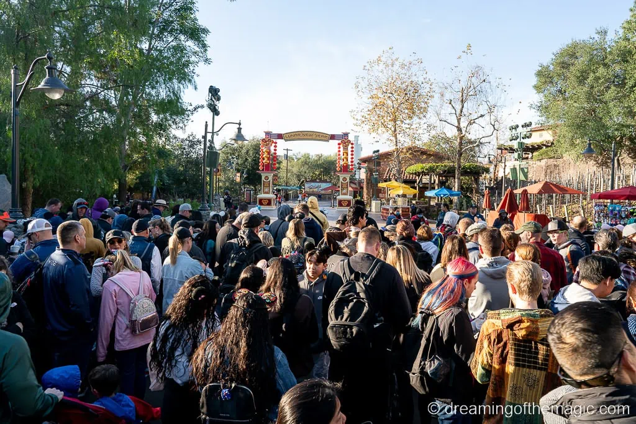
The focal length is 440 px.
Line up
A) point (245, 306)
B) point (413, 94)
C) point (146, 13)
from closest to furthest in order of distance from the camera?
point (245, 306) → point (146, 13) → point (413, 94)

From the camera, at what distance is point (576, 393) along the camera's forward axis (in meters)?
1.72

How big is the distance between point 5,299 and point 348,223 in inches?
184

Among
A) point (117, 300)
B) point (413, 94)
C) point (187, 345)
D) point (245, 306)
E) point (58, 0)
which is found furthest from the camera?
point (413, 94)

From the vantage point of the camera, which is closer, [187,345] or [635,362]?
[635,362]

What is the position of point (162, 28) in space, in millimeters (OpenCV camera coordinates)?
(-8786, -10346, 24906)

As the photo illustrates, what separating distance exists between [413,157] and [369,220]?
34.3 m

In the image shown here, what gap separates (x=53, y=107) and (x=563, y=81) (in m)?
34.8

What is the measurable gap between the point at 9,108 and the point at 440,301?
1497cm

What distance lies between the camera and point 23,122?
13.9m

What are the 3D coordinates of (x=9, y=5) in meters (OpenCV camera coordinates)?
(-9.49, -6.36, 13.57)

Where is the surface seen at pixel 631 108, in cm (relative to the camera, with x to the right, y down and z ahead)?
(1588, -522, 2231)

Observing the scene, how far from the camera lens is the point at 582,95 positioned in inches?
1020

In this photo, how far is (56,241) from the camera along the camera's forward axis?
5.03 m

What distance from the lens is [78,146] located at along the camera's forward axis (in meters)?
15.5

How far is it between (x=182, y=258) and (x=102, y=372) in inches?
82.5

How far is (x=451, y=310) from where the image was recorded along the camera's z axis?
3076 millimetres

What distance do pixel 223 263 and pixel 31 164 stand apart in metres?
10.7

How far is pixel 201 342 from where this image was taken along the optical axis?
290 centimetres

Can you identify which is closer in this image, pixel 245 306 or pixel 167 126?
pixel 245 306

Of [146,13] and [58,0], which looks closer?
[58,0]

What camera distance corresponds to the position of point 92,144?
15.7 m

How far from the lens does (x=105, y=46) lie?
15.8 m
